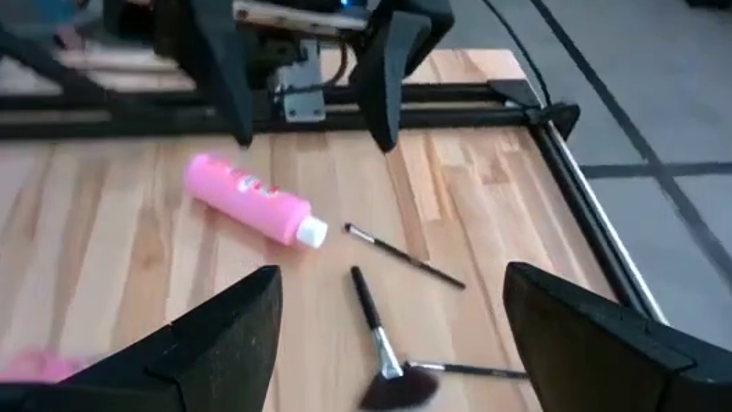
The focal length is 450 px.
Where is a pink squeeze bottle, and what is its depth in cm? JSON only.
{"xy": [272, 210], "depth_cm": 45.0}
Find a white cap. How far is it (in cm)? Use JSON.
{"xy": [312, 229], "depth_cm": 45.0}
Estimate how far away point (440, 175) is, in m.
0.553
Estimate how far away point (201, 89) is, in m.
0.216
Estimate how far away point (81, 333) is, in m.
0.400
